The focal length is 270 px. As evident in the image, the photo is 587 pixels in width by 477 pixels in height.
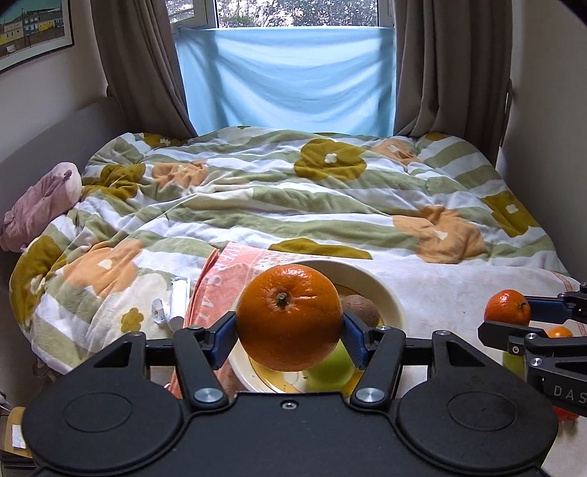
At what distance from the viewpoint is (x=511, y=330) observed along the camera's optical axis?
0.401 ft

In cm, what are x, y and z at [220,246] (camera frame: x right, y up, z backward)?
(-18.7, 2.4, -72.5)

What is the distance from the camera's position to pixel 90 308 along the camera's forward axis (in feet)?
1.809

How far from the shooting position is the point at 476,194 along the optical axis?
841 mm

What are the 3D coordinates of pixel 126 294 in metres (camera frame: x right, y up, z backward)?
(-0.416, -0.100, -0.604)

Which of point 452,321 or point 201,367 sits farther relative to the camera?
point 452,321

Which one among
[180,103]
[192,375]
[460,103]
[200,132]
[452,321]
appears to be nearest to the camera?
[192,375]

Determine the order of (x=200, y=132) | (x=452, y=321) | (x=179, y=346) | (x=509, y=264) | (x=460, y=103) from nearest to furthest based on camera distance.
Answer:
(x=179, y=346) < (x=452, y=321) < (x=509, y=264) < (x=460, y=103) < (x=200, y=132)

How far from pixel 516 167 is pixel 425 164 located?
56.3 centimetres

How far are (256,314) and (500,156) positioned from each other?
62.29 inches

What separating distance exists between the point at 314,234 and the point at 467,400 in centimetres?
67.4

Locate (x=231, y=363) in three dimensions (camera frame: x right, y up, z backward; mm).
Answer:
(-58, -108, -253)

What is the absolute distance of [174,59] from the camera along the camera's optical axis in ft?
3.488

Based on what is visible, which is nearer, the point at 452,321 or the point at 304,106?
the point at 452,321

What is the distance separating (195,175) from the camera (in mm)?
935

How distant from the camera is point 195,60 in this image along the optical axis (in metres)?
1.167

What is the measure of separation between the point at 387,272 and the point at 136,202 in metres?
0.868

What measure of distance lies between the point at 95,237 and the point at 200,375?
875 mm

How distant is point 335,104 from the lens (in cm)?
129.3

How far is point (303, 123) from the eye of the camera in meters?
1.373

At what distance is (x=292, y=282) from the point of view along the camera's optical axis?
0.133 meters

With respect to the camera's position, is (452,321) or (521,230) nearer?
(452,321)

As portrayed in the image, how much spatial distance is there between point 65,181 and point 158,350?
3.239 feet
